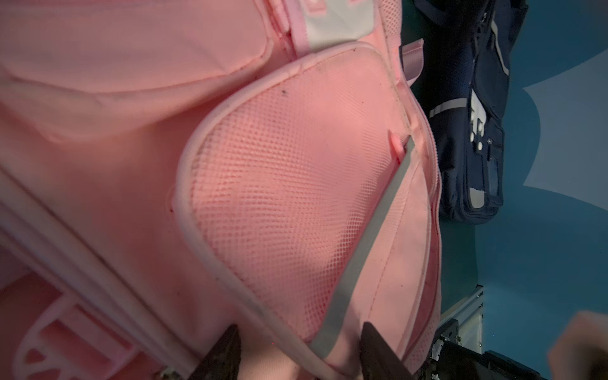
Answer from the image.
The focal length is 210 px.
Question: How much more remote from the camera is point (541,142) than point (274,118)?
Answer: about 13.9 in

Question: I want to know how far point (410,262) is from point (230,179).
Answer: about 5.0 in

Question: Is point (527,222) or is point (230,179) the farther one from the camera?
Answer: point (527,222)

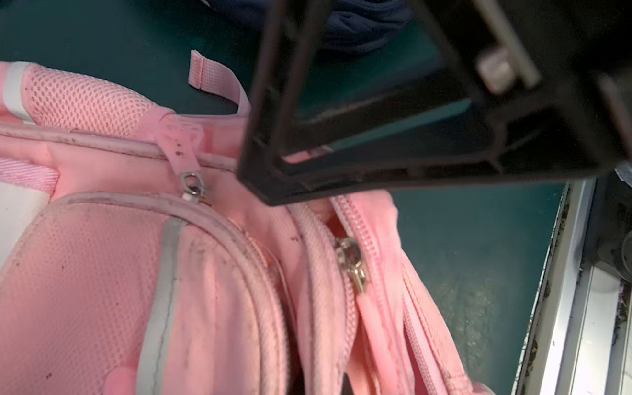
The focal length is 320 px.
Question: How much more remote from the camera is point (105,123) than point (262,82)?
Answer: about 3.4 in

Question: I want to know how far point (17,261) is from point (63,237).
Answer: about 0.8 in

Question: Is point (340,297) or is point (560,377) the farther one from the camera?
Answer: point (560,377)

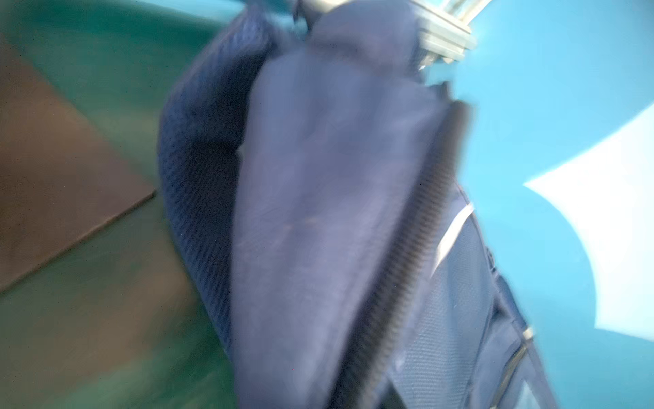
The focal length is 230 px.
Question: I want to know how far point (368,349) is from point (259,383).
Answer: about 1.4 in

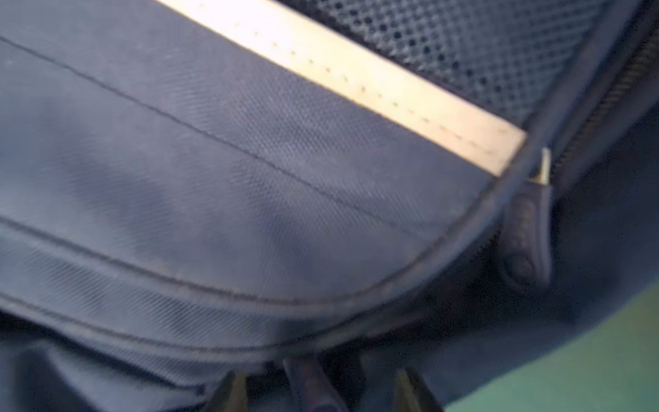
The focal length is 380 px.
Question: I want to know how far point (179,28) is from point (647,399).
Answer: about 8.2 in

